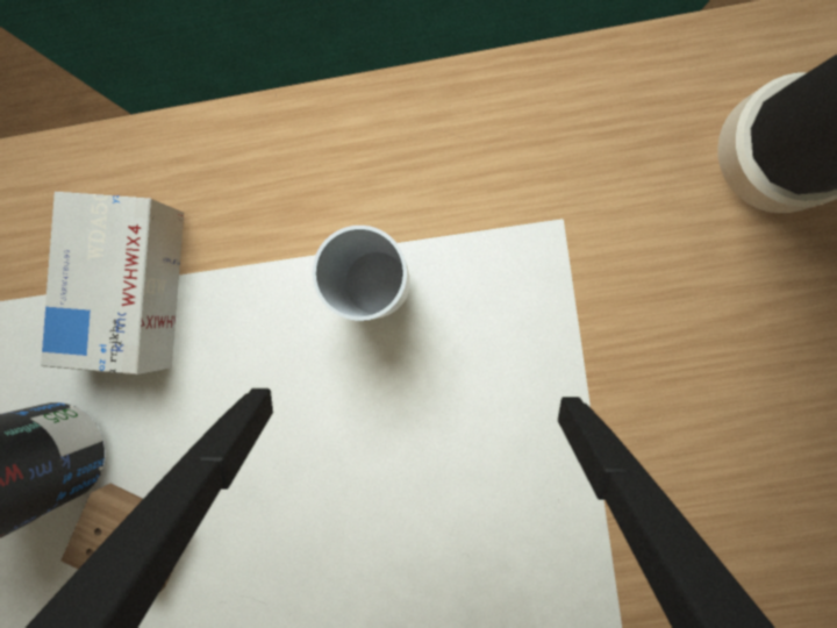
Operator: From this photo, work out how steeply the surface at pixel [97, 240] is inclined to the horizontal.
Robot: 0°
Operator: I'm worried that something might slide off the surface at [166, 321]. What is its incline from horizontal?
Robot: 90°
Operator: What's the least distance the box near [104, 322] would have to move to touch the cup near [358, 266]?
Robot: 12 centimeters
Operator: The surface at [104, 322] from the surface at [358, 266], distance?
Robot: 17 centimeters
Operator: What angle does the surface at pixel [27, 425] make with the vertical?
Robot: 0°
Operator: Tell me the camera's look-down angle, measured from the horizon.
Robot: 88°
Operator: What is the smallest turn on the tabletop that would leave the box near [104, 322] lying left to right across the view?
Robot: 85°
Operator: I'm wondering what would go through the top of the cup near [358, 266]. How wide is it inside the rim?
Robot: 5 centimeters
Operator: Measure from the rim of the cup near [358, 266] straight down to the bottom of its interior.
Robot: 7 centimeters
